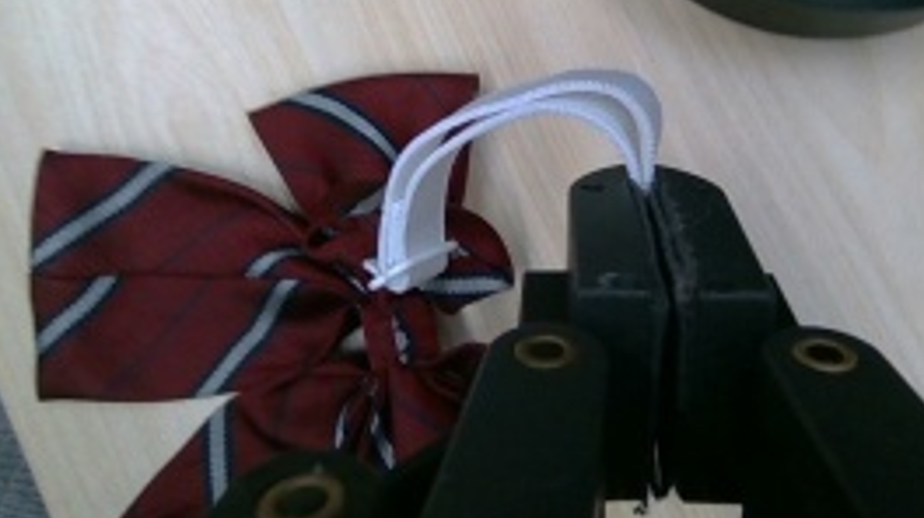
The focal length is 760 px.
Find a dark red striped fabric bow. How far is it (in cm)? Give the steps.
Location: (204, 299)
Edge pixels: (41, 385), (507, 271)
Size in the image = sqrt((507 - 41)**2 + (385 - 271)**2) = 480 px
True size ~ 12.1 cm
Distance from the camera = focal length * true size / size in the image = 760 * 12.1 / 480 = 19.2 cm
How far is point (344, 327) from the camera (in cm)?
19.6
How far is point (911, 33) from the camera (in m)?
0.21
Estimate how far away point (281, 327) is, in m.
0.19
